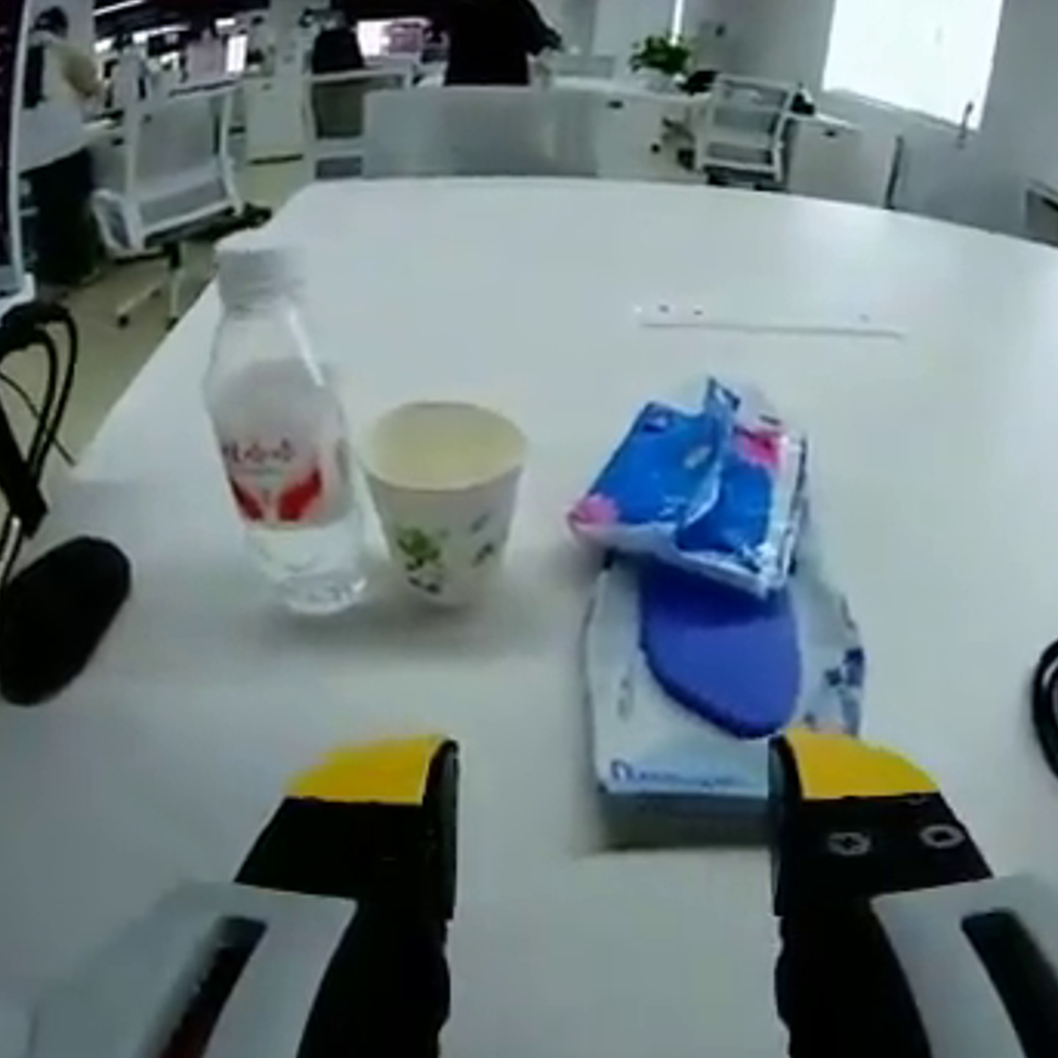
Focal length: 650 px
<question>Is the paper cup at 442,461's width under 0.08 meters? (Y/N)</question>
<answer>Y</answer>
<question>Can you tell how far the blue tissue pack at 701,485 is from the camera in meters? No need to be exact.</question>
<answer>0.32 meters</answer>
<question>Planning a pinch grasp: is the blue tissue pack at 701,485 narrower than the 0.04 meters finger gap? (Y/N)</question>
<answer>N</answer>
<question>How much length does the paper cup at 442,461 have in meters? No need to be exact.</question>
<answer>0.09 meters</answer>
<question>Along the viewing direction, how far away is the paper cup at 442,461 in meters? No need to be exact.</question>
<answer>0.28 meters</answer>
